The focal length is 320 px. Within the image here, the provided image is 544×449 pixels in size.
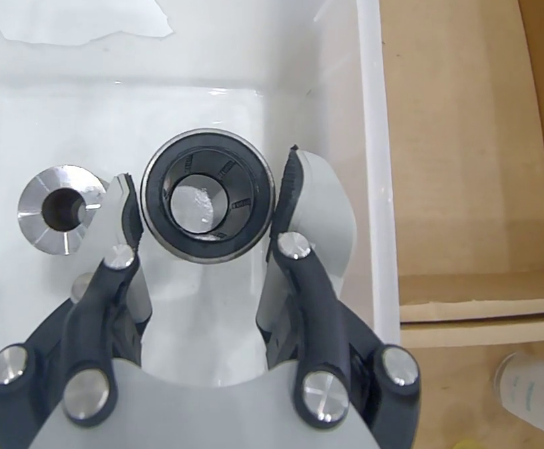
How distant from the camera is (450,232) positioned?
0.227m

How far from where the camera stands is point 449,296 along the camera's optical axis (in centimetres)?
15.8

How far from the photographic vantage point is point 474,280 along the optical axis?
0.685 feet

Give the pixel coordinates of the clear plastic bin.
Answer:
[371, 104]

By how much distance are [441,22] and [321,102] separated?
0.168 meters

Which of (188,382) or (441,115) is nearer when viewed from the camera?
(188,382)

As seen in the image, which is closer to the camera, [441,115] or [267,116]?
[267,116]

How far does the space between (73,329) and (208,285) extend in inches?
4.77

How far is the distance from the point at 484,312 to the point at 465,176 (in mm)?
112

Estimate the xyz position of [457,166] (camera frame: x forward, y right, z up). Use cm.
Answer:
(22.9, 12.5, 4.0)

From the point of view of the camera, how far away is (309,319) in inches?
3.02

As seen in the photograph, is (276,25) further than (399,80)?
No

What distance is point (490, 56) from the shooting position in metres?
0.238

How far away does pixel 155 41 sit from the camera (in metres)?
0.138

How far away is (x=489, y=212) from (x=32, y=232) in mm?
273

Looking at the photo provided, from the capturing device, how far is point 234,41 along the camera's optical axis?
14.6 cm

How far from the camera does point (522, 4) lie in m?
0.245

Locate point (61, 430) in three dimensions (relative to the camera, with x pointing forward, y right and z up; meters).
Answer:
(0.053, -0.036, -0.035)
